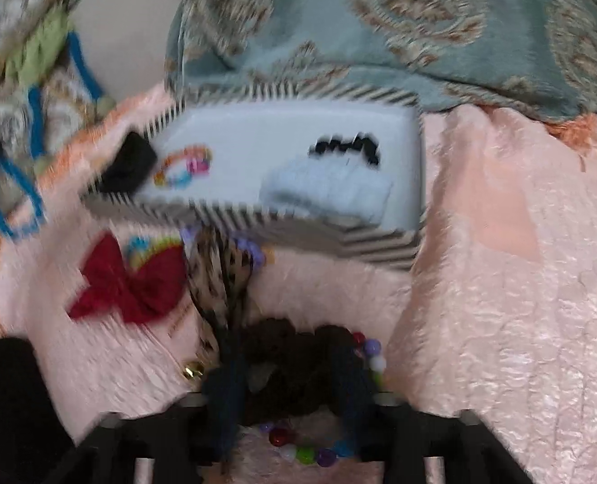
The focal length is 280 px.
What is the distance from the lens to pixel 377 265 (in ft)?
0.56

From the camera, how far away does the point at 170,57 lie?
425mm

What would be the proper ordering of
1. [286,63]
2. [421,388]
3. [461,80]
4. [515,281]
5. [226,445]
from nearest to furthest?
[226,445] → [421,388] → [515,281] → [461,80] → [286,63]

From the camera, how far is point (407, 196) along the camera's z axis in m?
0.21

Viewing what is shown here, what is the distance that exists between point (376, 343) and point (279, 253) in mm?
89

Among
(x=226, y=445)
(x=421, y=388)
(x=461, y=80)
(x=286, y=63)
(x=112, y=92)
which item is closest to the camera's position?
(x=226, y=445)

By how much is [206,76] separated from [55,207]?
352 mm

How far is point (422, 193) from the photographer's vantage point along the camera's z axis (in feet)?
0.55

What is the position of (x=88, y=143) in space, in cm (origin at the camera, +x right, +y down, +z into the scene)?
(-42.8, -22.3, 43.6)

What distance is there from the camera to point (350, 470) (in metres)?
0.10

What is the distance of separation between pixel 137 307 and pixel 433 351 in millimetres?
180

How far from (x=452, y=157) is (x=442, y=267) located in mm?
130

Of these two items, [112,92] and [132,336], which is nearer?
[132,336]

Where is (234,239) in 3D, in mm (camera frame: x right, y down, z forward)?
(-46, -2, 197)

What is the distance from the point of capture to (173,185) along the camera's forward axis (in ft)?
0.86

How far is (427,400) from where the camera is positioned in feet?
0.34

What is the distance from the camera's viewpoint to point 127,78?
0.58 metres

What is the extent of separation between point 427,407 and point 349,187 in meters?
0.13

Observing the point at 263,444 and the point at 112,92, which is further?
the point at 112,92

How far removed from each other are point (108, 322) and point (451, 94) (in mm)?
459

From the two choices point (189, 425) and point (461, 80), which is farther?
point (461, 80)

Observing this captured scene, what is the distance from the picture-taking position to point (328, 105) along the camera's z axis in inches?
12.46

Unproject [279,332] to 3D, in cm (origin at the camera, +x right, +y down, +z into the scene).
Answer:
(-0.8, 4.0, 11.8)
